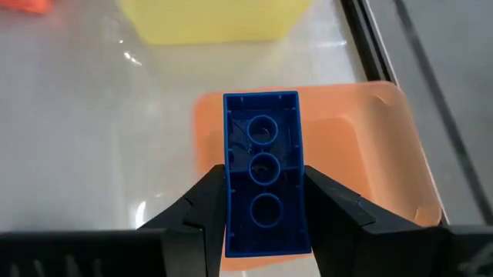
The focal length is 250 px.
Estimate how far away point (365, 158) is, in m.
0.262
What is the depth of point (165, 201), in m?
0.226
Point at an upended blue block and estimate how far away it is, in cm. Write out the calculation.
Pixel: (266, 223)
Opposite edges: (261, 93), (268, 254)
Apparent size = sqrt((268 - 261)**2 + (254 - 93)**2) = 161 px
Physical size ~ 6.3 cm
Depth = focal length * physical size / apparent size = 250 * 6.3 / 161 = 9.8 cm
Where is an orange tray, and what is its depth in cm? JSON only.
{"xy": [362, 145], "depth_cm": 26.5}
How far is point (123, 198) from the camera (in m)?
0.221
